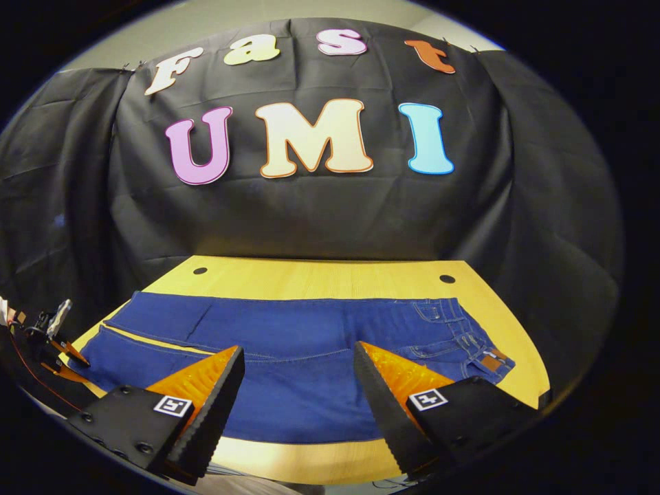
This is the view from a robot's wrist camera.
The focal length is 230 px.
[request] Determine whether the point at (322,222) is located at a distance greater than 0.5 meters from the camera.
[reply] Yes.
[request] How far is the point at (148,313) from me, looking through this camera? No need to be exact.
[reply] 0.40 meters.
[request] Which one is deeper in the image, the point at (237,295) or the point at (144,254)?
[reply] The point at (144,254).
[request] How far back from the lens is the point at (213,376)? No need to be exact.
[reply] 0.08 meters.
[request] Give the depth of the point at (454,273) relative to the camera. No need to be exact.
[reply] 0.61 meters.
